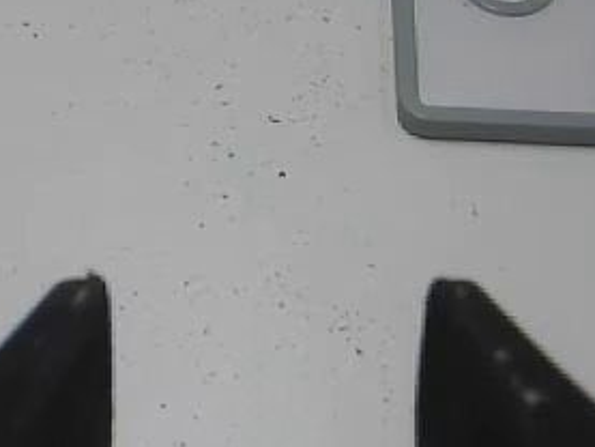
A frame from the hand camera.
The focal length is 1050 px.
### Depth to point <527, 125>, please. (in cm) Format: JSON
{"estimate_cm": 40}

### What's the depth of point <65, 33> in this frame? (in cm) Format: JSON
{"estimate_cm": 42}

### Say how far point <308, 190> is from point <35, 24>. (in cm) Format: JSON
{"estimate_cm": 13}

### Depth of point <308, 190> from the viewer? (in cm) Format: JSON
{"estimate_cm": 38}

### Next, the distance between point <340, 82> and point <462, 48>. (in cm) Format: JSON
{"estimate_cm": 5}

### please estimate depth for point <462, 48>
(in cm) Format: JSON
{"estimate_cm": 42}

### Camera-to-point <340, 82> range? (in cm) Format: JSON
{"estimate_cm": 41}

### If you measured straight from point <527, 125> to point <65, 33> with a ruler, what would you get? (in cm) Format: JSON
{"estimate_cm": 18}

